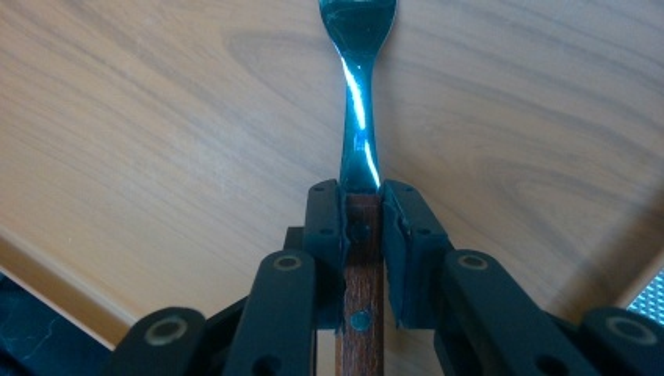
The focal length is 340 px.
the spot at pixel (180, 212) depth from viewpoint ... 14.8 centimetres
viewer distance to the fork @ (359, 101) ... 9.6 centimetres
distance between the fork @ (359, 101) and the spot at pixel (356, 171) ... 2.0 centimetres
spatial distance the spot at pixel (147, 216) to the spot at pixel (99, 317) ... 6.2 centimetres
